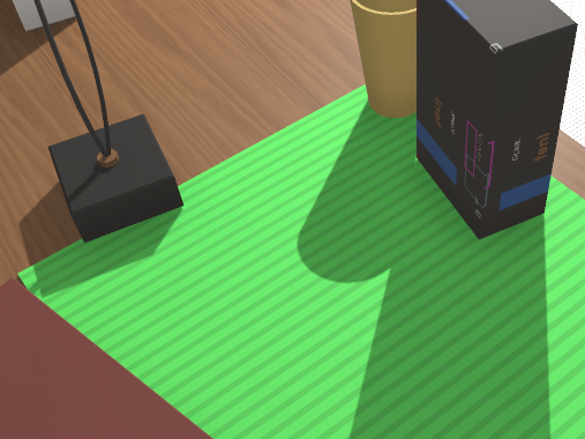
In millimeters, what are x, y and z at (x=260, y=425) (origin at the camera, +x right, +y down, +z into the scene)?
(-21, 133, 515)

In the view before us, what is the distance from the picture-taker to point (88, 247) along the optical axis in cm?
63.8

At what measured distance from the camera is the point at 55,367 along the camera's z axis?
46.1 cm

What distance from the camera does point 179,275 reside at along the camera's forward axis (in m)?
0.608

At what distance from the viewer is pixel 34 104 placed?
0.773 m

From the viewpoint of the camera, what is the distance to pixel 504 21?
48.6 centimetres

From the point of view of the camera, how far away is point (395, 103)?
685 mm

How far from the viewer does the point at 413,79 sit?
0.666 m

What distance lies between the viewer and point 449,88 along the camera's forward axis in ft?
1.802

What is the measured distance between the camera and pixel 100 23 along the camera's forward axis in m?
0.853
